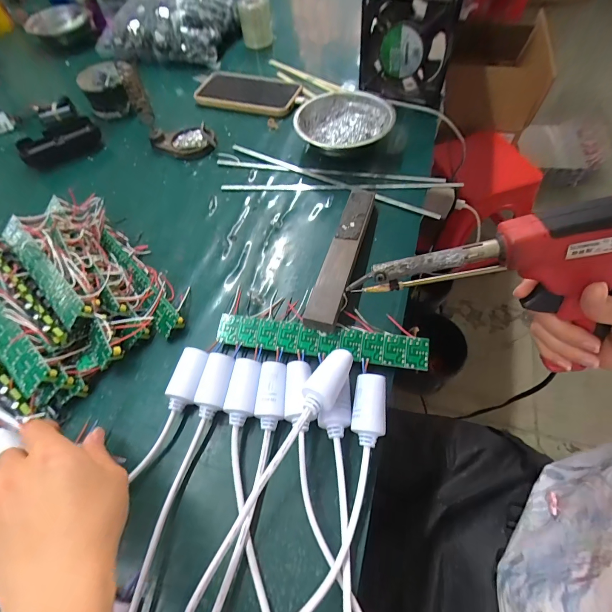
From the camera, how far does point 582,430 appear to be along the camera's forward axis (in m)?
0.904

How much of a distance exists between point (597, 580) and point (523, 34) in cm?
147.4

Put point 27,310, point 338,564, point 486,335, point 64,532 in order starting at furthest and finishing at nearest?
point 486,335
point 27,310
point 338,564
point 64,532

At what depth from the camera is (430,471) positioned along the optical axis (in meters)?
0.389

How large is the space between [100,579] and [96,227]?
32.8cm

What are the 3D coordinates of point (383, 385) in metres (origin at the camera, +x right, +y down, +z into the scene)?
(0.059, 0.061, 0.259)

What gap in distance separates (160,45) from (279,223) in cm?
53.7

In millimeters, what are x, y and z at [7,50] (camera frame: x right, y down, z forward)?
(-641, -549, 725)

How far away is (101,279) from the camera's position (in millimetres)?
335

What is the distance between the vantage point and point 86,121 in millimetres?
528

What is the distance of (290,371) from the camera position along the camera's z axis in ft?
0.910

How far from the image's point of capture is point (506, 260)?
8.87 inches

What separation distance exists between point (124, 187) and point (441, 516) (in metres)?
0.557

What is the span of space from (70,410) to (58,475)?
0.416 feet

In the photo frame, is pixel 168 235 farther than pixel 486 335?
No

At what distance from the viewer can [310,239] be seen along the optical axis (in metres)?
0.388

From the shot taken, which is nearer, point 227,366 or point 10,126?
point 227,366

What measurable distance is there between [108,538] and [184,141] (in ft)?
1.639

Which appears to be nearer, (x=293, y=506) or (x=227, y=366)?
(x=293, y=506)

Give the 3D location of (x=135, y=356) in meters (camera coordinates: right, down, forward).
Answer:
(-0.165, 0.048, 0.328)

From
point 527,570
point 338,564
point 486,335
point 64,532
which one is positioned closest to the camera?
point 64,532

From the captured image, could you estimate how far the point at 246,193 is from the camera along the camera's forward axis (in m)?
0.436

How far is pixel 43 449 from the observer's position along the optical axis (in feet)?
0.689
